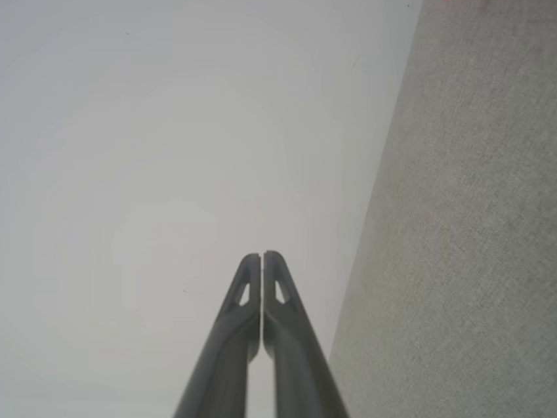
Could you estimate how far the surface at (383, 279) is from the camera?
about 35.7 cm
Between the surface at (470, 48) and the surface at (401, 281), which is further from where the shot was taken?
the surface at (401, 281)
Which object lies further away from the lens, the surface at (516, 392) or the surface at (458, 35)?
the surface at (458, 35)
